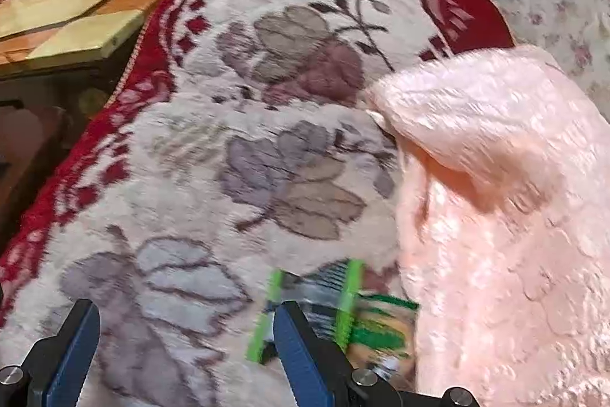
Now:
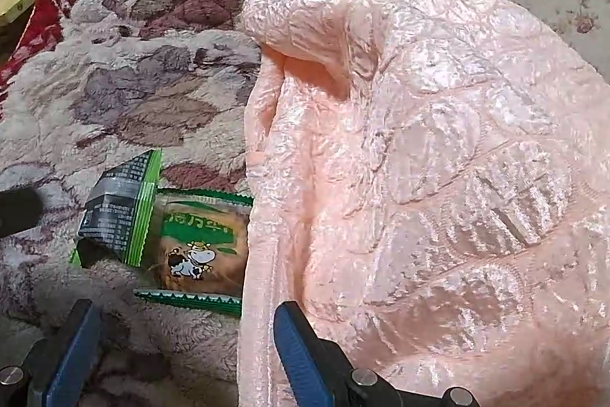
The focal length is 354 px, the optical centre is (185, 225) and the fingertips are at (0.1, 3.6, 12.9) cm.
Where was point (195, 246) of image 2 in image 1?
[382, 352]
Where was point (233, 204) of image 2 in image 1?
[401, 308]
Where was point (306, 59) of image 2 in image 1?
[456, 170]
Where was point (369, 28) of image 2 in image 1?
[543, 178]
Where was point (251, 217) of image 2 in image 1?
[420, 324]
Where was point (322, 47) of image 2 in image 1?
[486, 172]
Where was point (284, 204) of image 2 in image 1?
[450, 316]
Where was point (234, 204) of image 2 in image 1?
[401, 309]
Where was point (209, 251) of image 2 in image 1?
[393, 357]
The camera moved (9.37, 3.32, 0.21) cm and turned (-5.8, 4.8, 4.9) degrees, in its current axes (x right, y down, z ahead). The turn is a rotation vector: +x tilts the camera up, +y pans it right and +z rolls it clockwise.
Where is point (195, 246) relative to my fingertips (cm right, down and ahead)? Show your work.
In image 1: (382, 352)
Lens distortion: too large to triangulate
Depth by eye ~ 17.5 cm
Right of the camera = (x - centre x) * depth / focal length = (195 - 185) * 17.5 / 354 = 0.5 cm
Down from the camera = (y - centre y) * depth / focal length = (246 - 225) * 17.5 / 354 = 1.0 cm
From the fingertips = (right, down, depth) - fingertips = (0.5, 1.0, 17.5) - (0.1, 3.6, 12.9) = (0.4, -2.6, 4.6) cm
Would closing now pinch that exact spot? no
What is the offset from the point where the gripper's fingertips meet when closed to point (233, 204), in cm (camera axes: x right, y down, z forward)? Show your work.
In image 1: (401, 308)
Lens distortion: too large to triangulate
Depth by eye ~ 19.7 cm
Right of the camera = (x - centre x) * depth / focal length = (233 - 185) * 19.7 / 354 = 2.7 cm
Down from the camera = (y - centre y) * depth / focal length = (204 - 225) * 19.7 / 354 = -1.2 cm
From the fingertips = (right, down, depth) - fingertips = (2.7, -1.2, 19.7) - (0.1, 3.6, 12.9) = (2.6, -4.8, 6.8) cm
Would closing now pinch that exact spot? no
